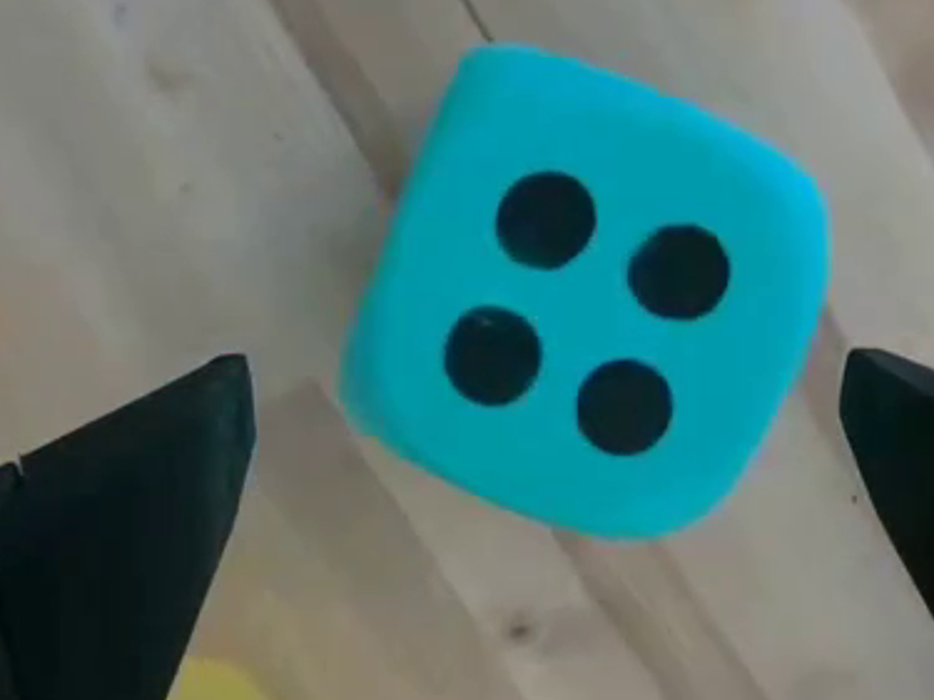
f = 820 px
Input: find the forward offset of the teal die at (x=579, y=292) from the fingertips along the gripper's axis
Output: 35 millimeters
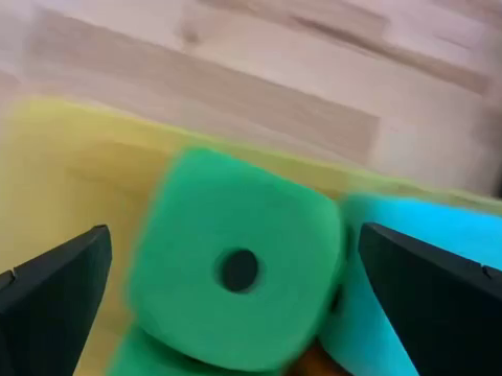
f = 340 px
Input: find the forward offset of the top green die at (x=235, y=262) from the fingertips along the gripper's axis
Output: 16 millimeters
